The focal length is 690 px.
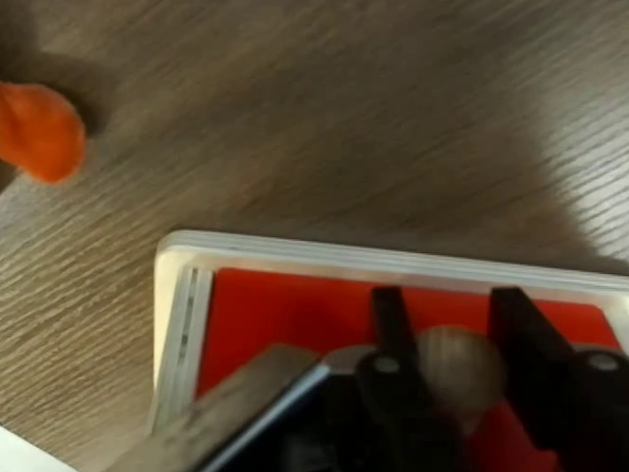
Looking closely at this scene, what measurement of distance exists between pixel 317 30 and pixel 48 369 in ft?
0.500

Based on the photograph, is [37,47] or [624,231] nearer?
[37,47]

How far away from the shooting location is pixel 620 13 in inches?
6.13

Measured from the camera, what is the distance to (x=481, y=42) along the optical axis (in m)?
0.162

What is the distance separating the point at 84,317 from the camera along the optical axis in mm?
225

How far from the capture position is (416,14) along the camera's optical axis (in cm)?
15.8

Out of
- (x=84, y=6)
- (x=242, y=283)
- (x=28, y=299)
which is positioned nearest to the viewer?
(x=84, y=6)

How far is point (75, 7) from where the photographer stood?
161 millimetres

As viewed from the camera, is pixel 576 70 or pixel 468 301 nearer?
pixel 576 70

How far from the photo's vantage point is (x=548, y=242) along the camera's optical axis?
0.652 ft

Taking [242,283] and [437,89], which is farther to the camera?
[242,283]

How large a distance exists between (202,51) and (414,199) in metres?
0.068

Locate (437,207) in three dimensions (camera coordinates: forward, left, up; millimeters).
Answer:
(192, -34, 8)

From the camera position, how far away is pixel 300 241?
0.661 ft

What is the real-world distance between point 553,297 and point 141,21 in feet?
0.439

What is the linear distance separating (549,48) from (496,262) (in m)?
0.066

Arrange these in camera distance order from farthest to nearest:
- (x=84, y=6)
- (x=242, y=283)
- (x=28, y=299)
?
(x=28, y=299) > (x=242, y=283) > (x=84, y=6)

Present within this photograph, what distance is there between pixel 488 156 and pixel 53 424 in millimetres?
186

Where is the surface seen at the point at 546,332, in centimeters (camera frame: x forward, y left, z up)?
(14.2, -4.8, -2.0)

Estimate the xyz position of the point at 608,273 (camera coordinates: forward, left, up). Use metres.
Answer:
(0.205, -0.088, -0.011)

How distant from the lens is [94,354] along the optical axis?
0.771ft

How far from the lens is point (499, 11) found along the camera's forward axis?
0.515 ft

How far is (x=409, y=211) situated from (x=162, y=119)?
0.070 meters
